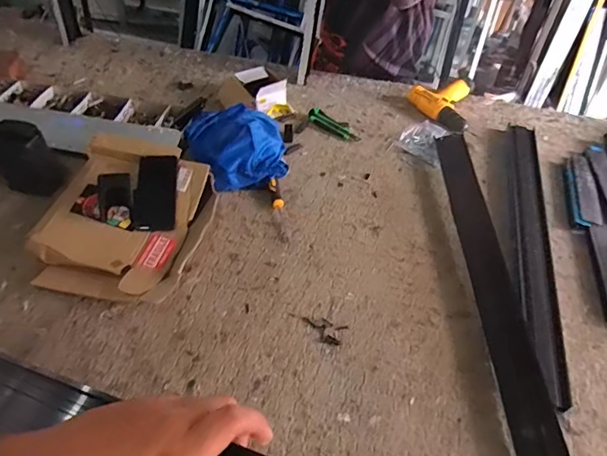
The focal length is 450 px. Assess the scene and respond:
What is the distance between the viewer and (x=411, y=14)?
1.21m

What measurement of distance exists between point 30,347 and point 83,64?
90.4 cm

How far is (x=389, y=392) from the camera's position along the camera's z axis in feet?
2.33

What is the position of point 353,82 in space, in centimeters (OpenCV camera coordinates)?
(14.8, -42.6, 132.3)

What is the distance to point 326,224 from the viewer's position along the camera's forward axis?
939 millimetres

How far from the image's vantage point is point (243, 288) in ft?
2.69

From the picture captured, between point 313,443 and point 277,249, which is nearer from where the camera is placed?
point 313,443

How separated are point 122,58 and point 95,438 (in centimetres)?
131.4

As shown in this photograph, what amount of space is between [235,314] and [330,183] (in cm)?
39.2

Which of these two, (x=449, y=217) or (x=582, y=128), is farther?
(x=582, y=128)

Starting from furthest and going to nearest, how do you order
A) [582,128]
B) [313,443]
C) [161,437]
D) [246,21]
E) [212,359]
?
[246,21]
[582,128]
[212,359]
[313,443]
[161,437]

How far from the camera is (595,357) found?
77.5 cm

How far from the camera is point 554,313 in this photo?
31.72 inches

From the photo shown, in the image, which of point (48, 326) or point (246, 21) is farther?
point (246, 21)

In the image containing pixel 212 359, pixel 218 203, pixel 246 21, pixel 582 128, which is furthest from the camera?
pixel 246 21

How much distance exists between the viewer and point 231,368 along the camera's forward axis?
28.25 inches

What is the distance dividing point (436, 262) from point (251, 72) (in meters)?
0.69

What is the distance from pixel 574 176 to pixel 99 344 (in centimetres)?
107.6

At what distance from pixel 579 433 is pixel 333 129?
81.1 centimetres

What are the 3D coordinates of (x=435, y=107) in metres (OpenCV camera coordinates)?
(0.346, -0.315, 1.184)

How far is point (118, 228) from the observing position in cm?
86.3

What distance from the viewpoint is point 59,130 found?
1039 mm

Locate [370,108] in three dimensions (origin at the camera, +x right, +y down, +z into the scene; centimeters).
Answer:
(18.3, -32.8, 123.8)
